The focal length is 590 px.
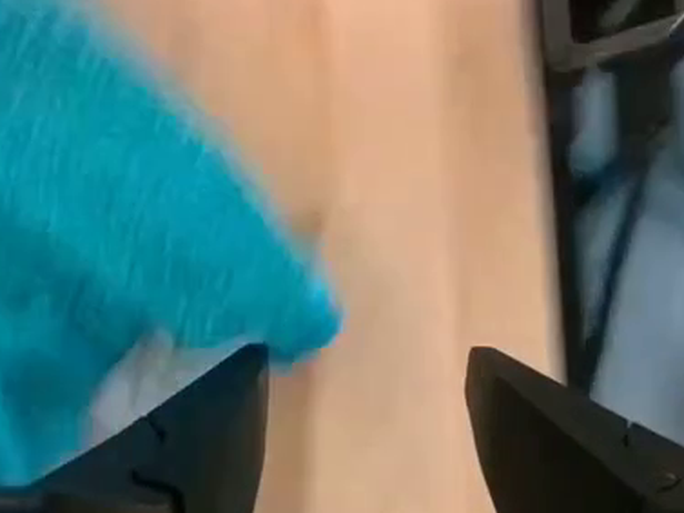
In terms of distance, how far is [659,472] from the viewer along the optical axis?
0.206 feet

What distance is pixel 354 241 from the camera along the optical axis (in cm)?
15.7

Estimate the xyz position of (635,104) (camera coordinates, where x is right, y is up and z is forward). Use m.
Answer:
(0.121, 0.063, 0.246)

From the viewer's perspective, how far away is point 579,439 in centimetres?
7.1

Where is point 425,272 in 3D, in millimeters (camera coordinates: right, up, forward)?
(24, -5, 172)

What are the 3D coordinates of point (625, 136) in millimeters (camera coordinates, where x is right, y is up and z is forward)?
(118, 50, 249)

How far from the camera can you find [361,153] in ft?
0.530

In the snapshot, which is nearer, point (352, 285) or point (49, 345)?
point (49, 345)

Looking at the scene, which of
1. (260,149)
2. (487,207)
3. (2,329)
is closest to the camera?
(2,329)

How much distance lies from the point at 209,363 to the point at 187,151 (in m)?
0.047

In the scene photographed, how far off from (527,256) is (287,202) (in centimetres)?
9.7

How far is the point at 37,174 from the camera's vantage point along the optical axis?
0.112 metres

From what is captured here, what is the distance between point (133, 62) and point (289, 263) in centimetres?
5.6

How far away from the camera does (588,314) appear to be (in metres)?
0.223

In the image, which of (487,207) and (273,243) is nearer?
(273,243)

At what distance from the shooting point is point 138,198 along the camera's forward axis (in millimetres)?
124

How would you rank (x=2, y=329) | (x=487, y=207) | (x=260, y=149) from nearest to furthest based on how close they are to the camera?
1. (x=2, y=329)
2. (x=260, y=149)
3. (x=487, y=207)

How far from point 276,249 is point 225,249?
13 mm

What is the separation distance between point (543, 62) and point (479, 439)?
0.168 metres

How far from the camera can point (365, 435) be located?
0.500 feet

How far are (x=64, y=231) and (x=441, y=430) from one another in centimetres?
11.4

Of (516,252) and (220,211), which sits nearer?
(220,211)

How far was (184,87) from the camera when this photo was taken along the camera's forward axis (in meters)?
0.132
